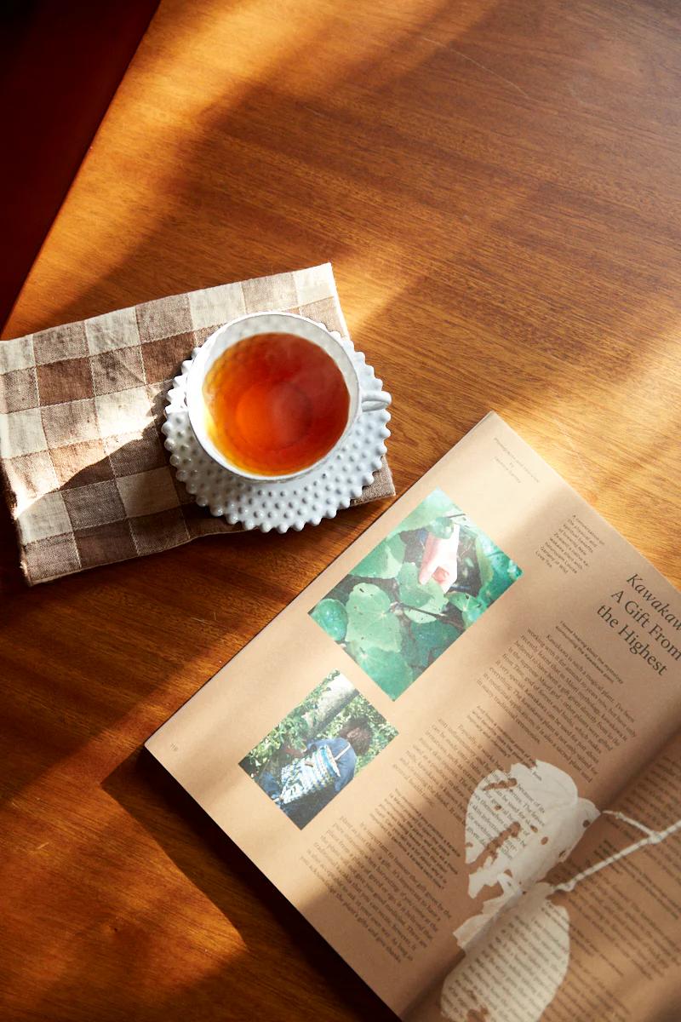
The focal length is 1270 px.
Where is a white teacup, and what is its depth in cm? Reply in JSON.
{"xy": [275, 327], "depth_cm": 78.1}
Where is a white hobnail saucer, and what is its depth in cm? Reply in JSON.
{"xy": [280, 491], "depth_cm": 80.1}
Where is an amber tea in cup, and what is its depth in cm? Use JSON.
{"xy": [275, 404], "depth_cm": 78.7}
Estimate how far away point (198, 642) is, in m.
0.820
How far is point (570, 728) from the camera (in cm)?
81.3
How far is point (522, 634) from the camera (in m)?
0.823
